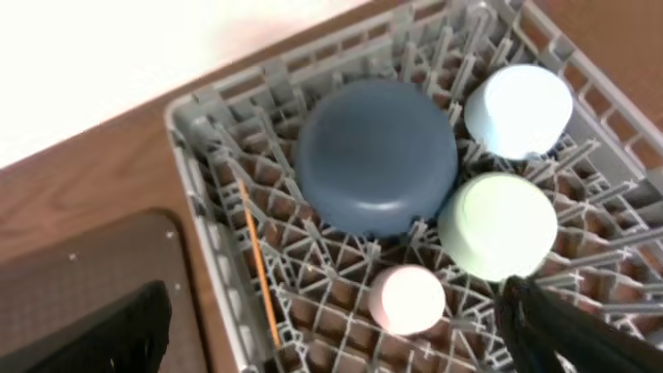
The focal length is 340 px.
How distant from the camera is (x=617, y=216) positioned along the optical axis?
15.94 inches

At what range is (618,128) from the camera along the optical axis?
0.411 m

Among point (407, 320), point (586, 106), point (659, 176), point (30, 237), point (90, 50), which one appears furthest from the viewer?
point (30, 237)

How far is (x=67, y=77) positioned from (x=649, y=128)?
0.710 metres

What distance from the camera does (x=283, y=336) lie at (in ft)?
1.288

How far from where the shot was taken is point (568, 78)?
425 millimetres

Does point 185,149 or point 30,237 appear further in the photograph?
point 30,237

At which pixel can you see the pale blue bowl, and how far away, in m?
[518, 109], 0.377 m

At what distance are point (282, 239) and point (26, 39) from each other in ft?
1.281

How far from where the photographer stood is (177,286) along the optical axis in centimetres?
43.5

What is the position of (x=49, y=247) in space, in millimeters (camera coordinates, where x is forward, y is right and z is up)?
(471, -395, -88)

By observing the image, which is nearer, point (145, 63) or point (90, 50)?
point (90, 50)

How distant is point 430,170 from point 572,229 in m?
0.207

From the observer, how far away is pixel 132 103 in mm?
539

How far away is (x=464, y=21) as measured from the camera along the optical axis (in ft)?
1.657

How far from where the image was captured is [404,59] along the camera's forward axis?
0.492m

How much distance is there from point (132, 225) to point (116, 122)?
18.6cm

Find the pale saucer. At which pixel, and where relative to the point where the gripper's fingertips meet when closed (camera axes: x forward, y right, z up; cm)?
[497,224], offset (23.8, 16.8, -0.4)

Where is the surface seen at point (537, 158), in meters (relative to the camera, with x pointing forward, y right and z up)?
(0.430, 0.268, 0.035)
